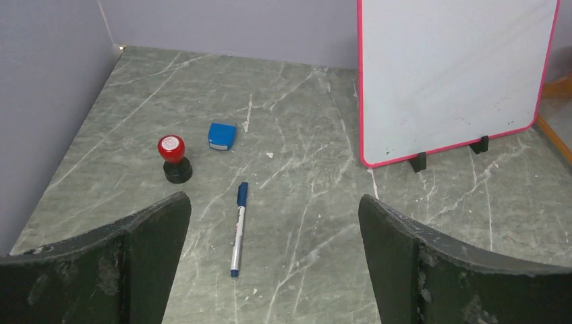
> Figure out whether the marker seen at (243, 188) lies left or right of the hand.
left
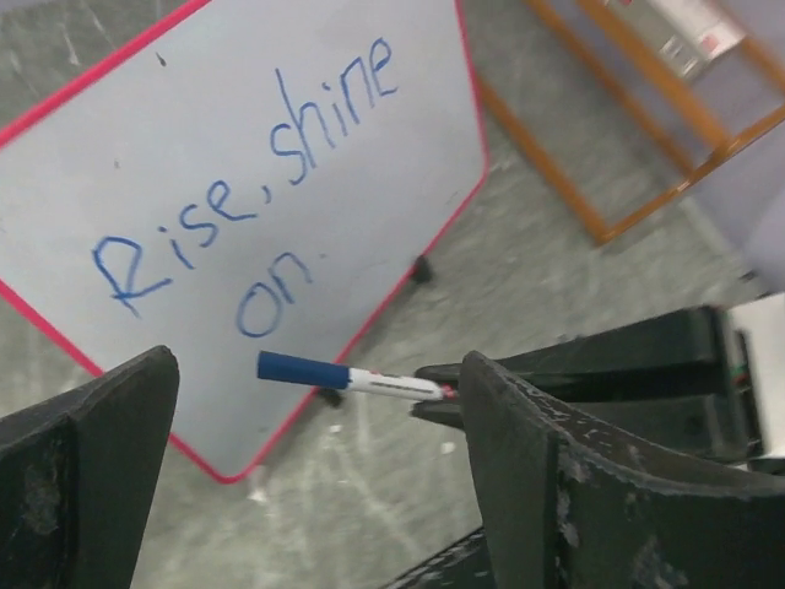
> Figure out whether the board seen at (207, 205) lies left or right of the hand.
left
